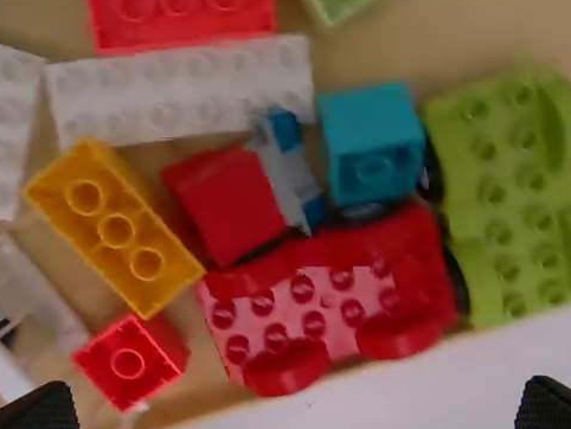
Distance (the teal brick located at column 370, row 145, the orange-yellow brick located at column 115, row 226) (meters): 0.098
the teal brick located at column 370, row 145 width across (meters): 0.034
